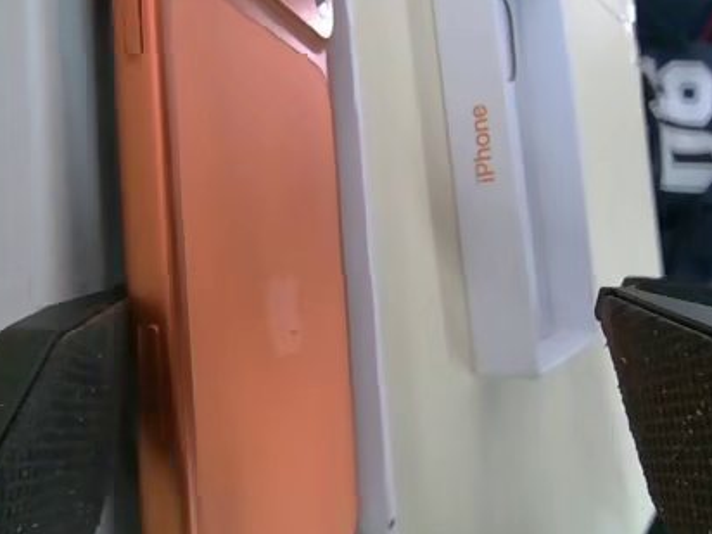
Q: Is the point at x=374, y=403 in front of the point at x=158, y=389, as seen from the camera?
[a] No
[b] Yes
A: [a] No
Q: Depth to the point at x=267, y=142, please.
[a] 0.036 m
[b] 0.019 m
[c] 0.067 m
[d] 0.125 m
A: [d] 0.125 m
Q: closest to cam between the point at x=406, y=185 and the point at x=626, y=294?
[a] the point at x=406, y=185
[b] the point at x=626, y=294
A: [b] the point at x=626, y=294
